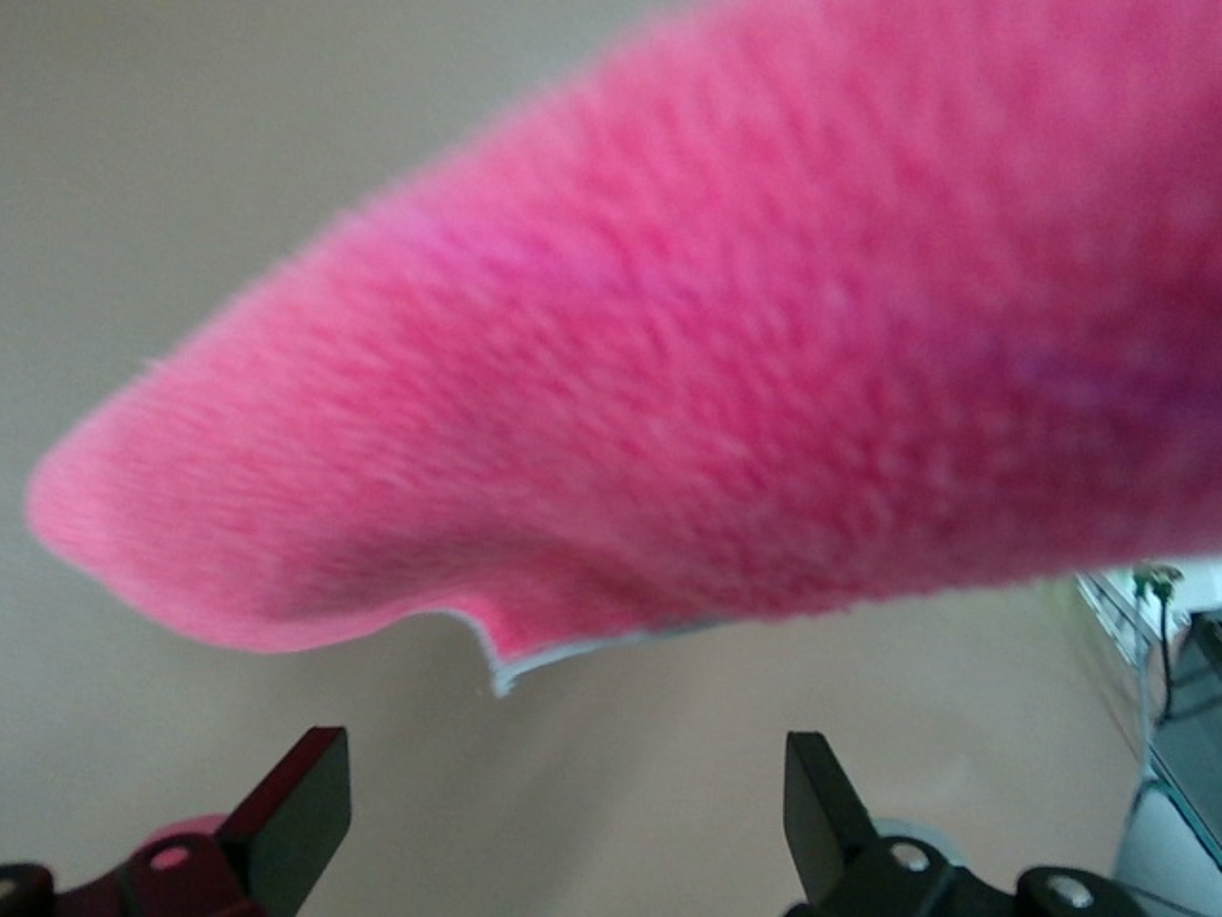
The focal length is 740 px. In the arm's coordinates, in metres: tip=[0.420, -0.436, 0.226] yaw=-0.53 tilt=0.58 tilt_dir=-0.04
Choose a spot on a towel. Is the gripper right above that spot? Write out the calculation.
Towel: at (816, 306)
Going straight down, the gripper lands at: (363, 670)
Gap right in the picture ≈ 0.006 m
Gap up in the picture ≈ 0.077 m
Picture right, in the arm's axes = (cos(yaw), sin(yaw)) = (cos(-0.53), sin(-0.53)) = (0.863, -0.506)
Picture up, in the arm's axes = (-sin(yaw), cos(yaw)) = (0.506, 0.863)
Move = gap right * picture right + gap up * picture up = 0.006 * (0.863, -0.506) + 0.077 * (0.506, 0.863) = (0.044, 0.063) m
Target = tip + move = (0.420, -0.436) + (0.044, 0.063) = (0.464, -0.373) m
Length of the move = sqrt(0.044^2 + 0.063^2) = 0.077 m
Lined up (within 0.02 m)? 0.077 >= 0.02, so no
